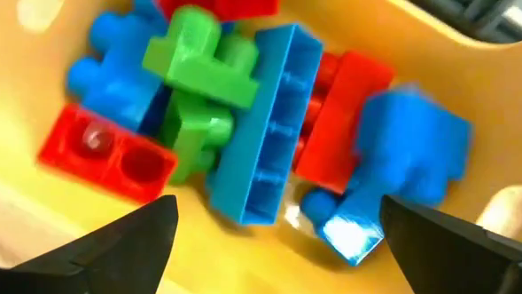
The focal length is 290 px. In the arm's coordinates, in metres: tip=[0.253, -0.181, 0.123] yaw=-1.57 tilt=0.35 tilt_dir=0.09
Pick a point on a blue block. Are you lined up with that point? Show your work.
Blue block: pixel (247, 179)
Spot straight below the gripper: (274, 183)
Error right in the image ≈ -0.017 m
Error up in the image ≈ 0.004 m
Image right, in the arm's axes = (cos(yaw), sin(yaw)) = (cos(-1.57), sin(-1.57)) = (0.001, -1.000)
Image up, in the arm's axes = (-sin(yaw), cos(yaw)) = (1.000, 0.001)
Move = error right · image right + error up · image up = -0.017 · (0.001, -1.000) + 0.004 · (1.000, 0.001) = (0.004, 0.017) m
Goal = tip + move = (0.253, -0.181) + (0.004, 0.017) = (0.257, -0.164) m
Length of the move = √(0.004² + 0.017²) = 0.017 m
Lined up (within 0.02 m)? 0.017 < 0.02, so yes
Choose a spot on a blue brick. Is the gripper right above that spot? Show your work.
Blue brick: pixel (116, 88)
Spot straight below the gripper: (274, 183)
Error right in the image ≈ -0.095 m
Error up in the image ≈ 0.058 m
Image right, in the arm's axes = (cos(yaw), sin(yaw)) = (cos(-1.57), sin(-1.57)) = (0.001, -1.000)
Image up, in the arm's axes = (-sin(yaw), cos(yaw)) = (1.000, 0.001)
Move = error right · image right + error up · image up = -0.095 · (0.001, -1.000) + 0.058 · (1.000, 0.001) = (0.058, 0.095) m
Goal = tip + move = (0.253, -0.181) + (0.058, 0.095) = (0.311, -0.086) m
Length of the move = √(0.058² + 0.095²) = 0.111 m
Lined up (within 0.02 m)? 0.111 ≥ 0.02, so no
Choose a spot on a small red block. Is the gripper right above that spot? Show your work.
Small red block: pixel (92, 148)
Spot straight below the gripper: (274, 183)
Error right in the image ≈ -0.105 m
Error up in the image ≈ 0.022 m
Image right, in the arm's axes = (cos(yaw), sin(yaw)) = (cos(-1.57), sin(-1.57)) = (0.001, -1.000)
Image up, in the arm's axes = (-sin(yaw), cos(yaw)) = (1.000, 0.001)
Move = error right · image right + error up · image up = -0.105 · (0.001, -1.000) + 0.022 · (1.000, 0.001) = (0.022, 0.105) m
Goal = tip + move = (0.253, -0.181) + (0.022, 0.105) = (0.275, -0.076) m
Length of the move = √(0.022² + 0.105²) = 0.107 m
Lined up (within 0.02 m)? 0.107 ≥ 0.02, so no
